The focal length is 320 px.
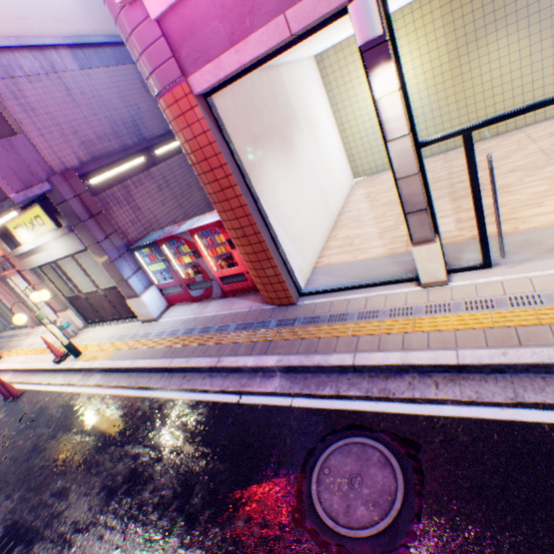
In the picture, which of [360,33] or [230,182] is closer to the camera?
[360,33]

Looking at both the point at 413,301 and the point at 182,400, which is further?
the point at 182,400

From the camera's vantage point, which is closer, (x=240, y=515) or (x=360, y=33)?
(x=360, y=33)

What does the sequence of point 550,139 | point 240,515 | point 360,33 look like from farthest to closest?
1. point 550,139
2. point 240,515
3. point 360,33

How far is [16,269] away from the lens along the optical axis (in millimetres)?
11788

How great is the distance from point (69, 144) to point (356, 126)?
8.90 meters

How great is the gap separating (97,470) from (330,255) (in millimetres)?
6440

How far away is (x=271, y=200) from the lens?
659cm

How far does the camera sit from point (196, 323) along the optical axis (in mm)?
7999

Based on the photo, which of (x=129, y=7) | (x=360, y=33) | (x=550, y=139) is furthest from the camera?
(x=550, y=139)

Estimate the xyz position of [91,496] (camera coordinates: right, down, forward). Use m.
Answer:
(-2.94, 3.48, 5.07)

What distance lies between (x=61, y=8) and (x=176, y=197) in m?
5.48

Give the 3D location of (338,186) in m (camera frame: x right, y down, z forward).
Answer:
(2.06, -3.03, 10.64)

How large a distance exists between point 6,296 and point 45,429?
29.5 feet

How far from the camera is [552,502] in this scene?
9.34ft

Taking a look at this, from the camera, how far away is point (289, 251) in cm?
696

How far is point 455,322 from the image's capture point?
15.2ft

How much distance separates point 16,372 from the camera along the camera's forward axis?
1100 centimetres

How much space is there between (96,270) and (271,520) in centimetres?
1121

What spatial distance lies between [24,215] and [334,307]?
28.0ft

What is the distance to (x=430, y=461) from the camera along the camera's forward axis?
350 cm

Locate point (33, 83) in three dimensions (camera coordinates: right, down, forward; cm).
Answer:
(-572, -455, 739)

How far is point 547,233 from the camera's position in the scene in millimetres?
5414
